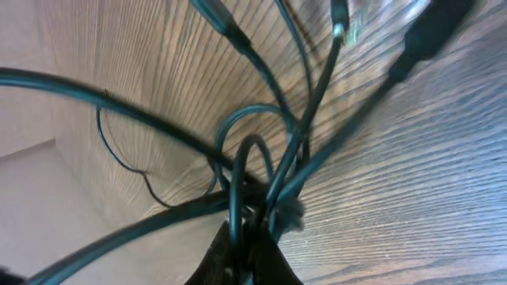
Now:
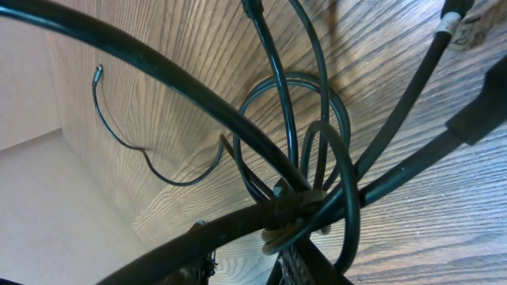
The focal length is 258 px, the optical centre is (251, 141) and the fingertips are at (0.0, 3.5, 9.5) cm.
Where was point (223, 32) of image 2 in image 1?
[214, 65]
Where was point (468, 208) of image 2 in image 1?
[427, 235]
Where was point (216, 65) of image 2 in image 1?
[207, 93]
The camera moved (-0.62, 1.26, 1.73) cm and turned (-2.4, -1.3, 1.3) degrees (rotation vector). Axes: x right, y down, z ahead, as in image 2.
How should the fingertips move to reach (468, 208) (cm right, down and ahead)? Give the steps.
Same point in image 1: (427, 235)
Lens distortion: small
Without the rotation = (427, 235) rotated by (2.4, 1.3, -1.3) degrees = (435, 220)
Disparity in x = 435 − 468 = -33 px
Pixels from centre = 435 − 251 = 184 px
Depth = (focal length × move right − pixels from centre × move ahead) / disparity = (258 × (-0.62) − 184 × 1.73) / (-33) = (-159.96 − 318.32) / (-33) = -478.28 / (-33) = 14.5 cm
Right of the camera ≈ 12.4 cm
Down from the camera ≈ 3.8 cm
From the fingertips = (right, down, depth) − fingertips = (12.4, 3.8, 14.5) − (0.0, 3.5, 9.5) = (12.4, 0.3, 5.0) cm
Is that point where the fingertips would close? no
